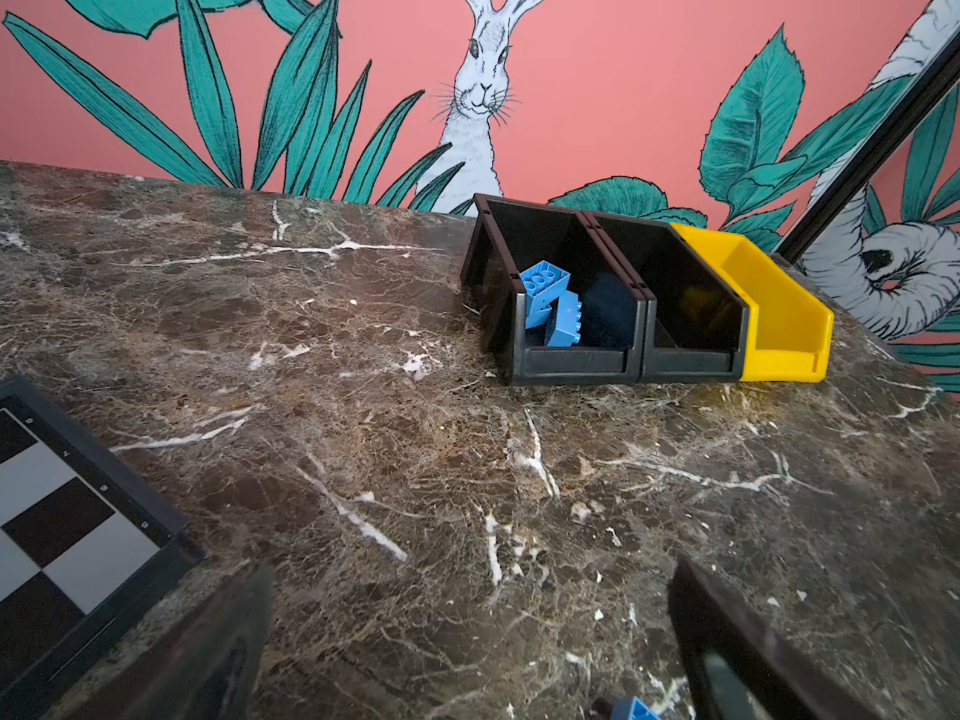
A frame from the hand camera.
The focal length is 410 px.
Prompt: Side offset from my fingertips to the black plastic bin at [523, 233]?
Response: For the black plastic bin at [523, 233]: 6.6 cm to the right.

Prompt: For alignment with the blue lego at [564, 324], what lateral step should the arm take?
Response: Approximately 9.2 cm to the right.

Prompt: How far should the end effector advance along its axis to be level with the blue lego at [564, 324]?
Response: Approximately 27.4 cm.

